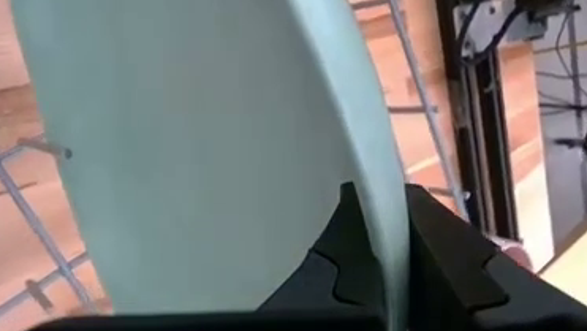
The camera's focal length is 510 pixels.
The distance from the camera to the spot at pixel (393,182) is 3.1 in.
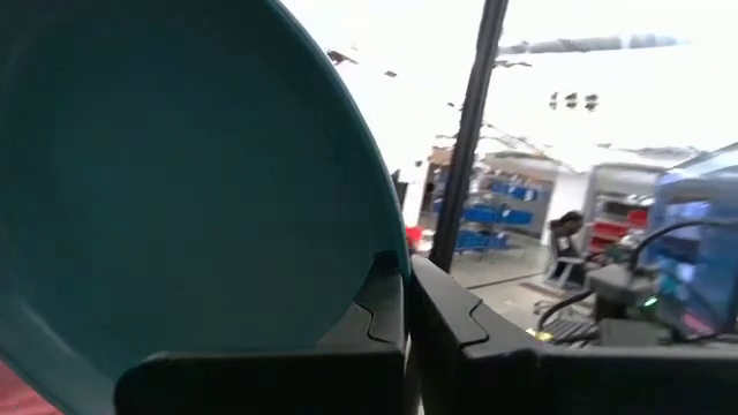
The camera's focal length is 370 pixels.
The distance from the camera to the spot at pixel (449,302) is 2.9 in.
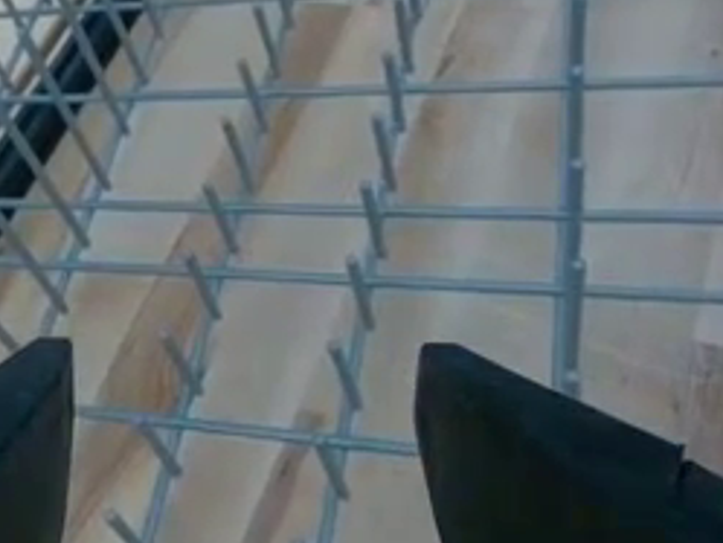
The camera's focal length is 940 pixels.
The distance from the camera to the spot at pixel (521,367) is 15.1 in.
